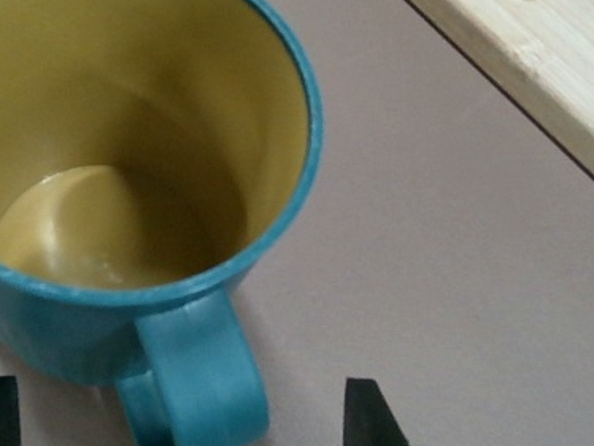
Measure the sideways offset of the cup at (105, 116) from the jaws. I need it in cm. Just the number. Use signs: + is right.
-2.4

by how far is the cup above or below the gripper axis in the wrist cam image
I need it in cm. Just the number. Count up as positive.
+8.1

